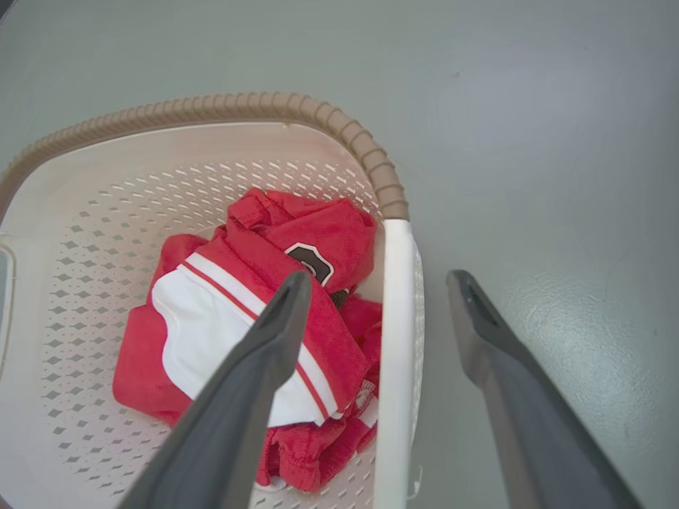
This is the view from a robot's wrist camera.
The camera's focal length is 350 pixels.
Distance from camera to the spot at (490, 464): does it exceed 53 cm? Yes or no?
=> no
